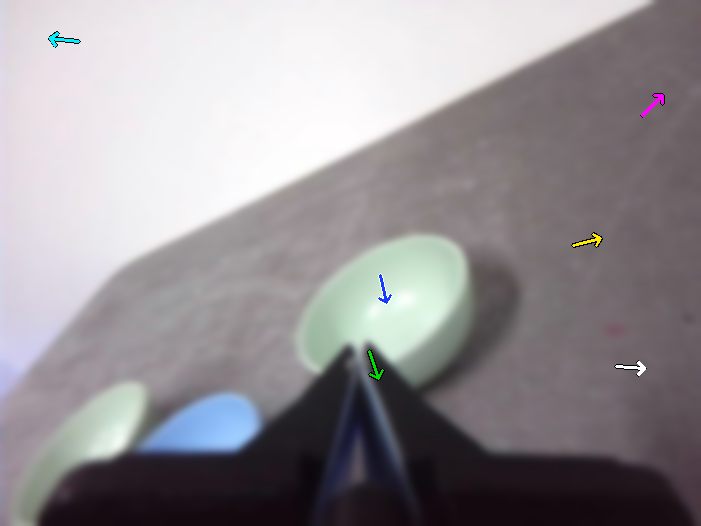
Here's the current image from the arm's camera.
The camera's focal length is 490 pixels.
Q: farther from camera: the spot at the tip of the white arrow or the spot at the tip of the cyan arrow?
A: spot at the tip of the cyan arrow
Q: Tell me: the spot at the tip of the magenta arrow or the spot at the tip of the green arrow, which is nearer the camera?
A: spot at the tip of the green arrow
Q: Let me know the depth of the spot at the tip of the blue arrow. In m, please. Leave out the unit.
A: 0.411
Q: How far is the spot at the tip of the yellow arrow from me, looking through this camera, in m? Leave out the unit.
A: 0.359
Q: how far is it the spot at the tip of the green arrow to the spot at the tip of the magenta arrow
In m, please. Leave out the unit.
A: 0.477
